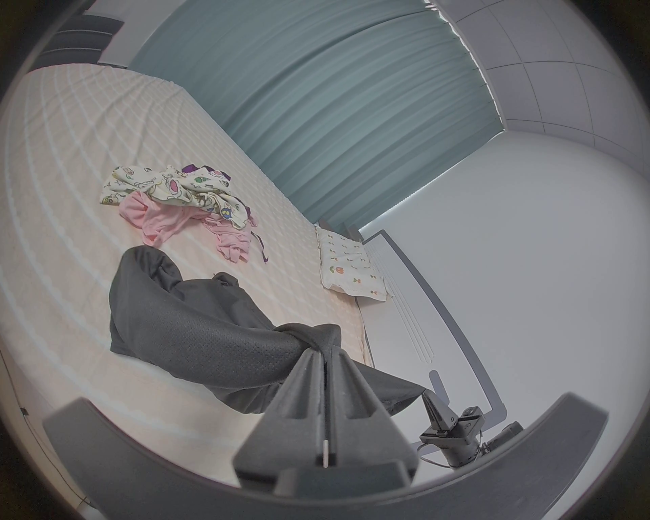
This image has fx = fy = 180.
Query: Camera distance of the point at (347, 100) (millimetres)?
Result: Approximately 1163 millimetres.
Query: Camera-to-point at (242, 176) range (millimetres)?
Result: Approximately 833 millimetres.
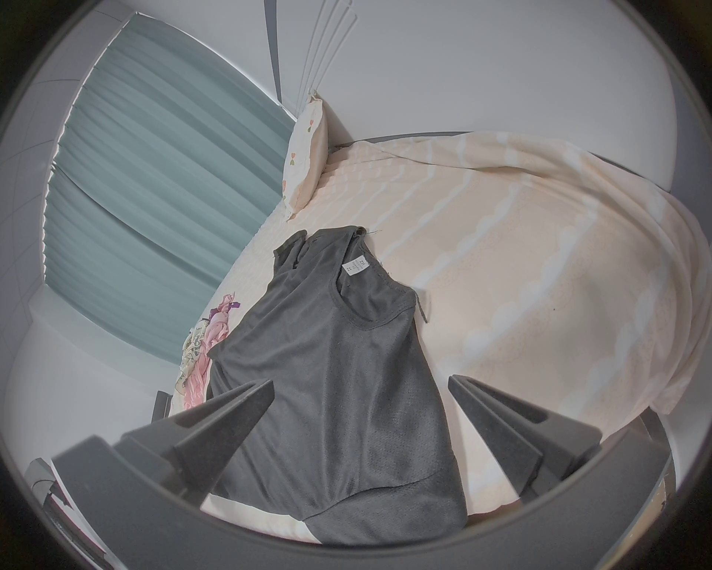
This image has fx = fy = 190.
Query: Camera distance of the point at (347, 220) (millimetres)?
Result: Approximately 371 millimetres.
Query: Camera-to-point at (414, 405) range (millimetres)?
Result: Approximately 117 millimetres.
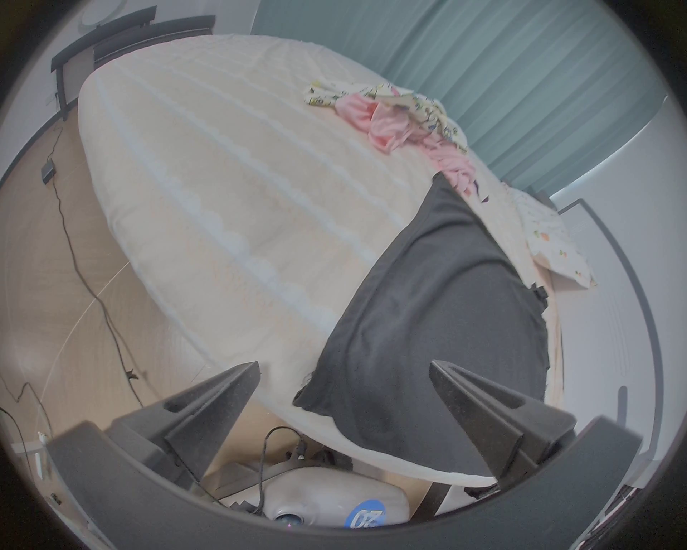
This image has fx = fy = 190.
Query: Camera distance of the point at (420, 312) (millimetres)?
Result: Approximately 170 millimetres.
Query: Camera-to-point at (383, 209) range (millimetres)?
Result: Approximately 214 millimetres.
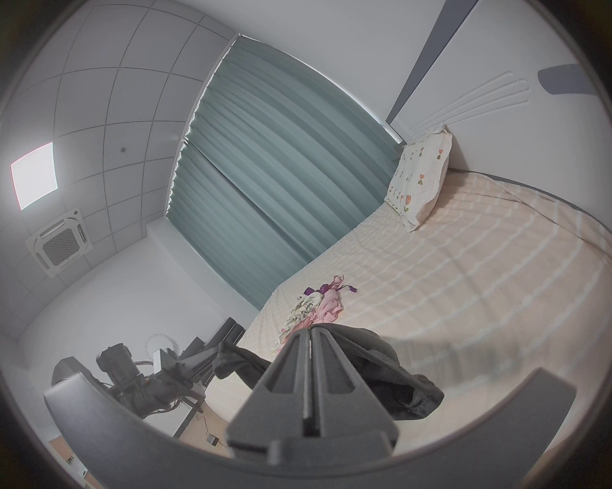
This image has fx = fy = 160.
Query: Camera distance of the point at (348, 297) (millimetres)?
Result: Approximately 668 millimetres.
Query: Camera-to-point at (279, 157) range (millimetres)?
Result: Approximately 1642 millimetres.
